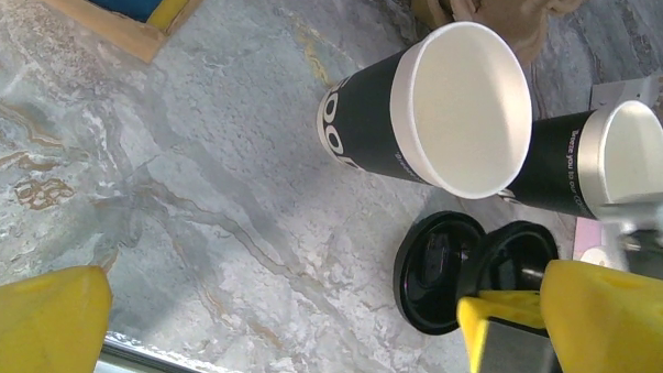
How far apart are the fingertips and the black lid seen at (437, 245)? 24.9 centimeters.
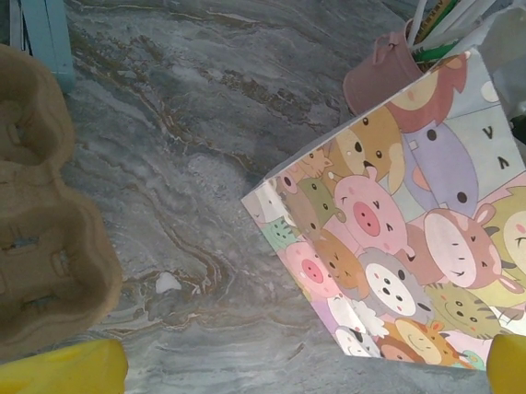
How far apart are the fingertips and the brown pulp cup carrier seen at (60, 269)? 25.6 centimeters.
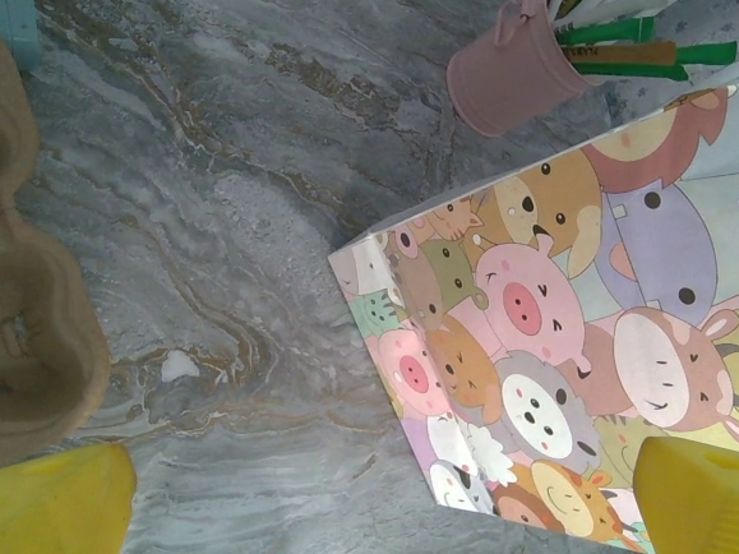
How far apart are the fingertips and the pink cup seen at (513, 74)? 41.2 centimeters.
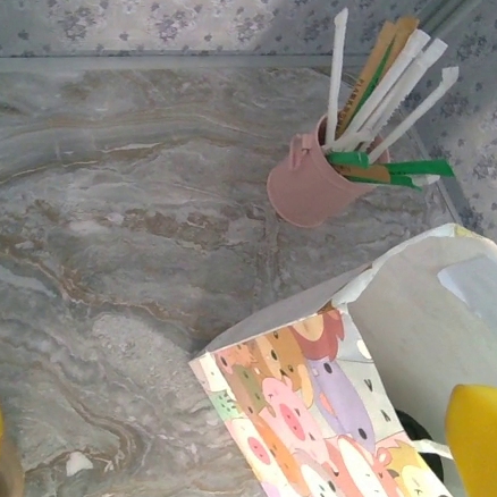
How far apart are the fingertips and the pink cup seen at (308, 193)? 42.8 centimeters.
